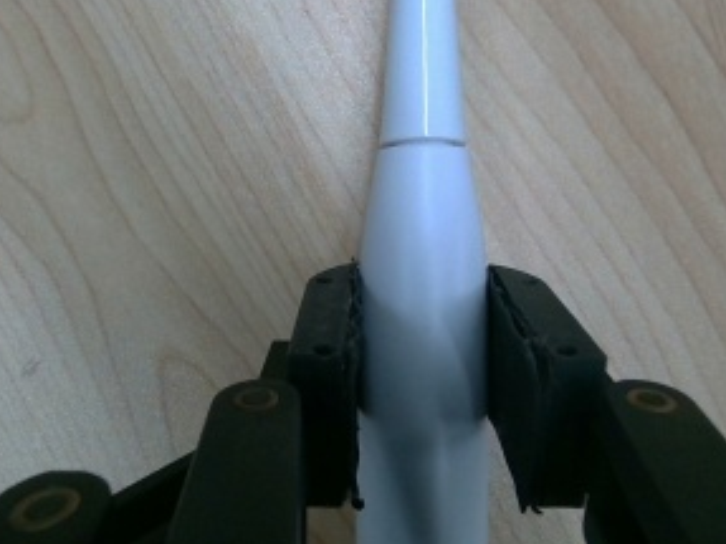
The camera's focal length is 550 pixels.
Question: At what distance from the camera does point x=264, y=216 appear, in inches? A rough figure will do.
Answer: 4 inches

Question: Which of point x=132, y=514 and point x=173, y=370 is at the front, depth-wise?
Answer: Point x=132, y=514

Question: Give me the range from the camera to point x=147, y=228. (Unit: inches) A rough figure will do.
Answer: 4 inches

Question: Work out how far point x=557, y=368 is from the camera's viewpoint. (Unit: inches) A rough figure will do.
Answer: 3 inches

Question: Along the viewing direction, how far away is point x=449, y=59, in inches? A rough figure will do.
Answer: 3 inches

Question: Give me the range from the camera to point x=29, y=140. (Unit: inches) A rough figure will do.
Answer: 4 inches

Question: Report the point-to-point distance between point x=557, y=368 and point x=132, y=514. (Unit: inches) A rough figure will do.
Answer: 2 inches

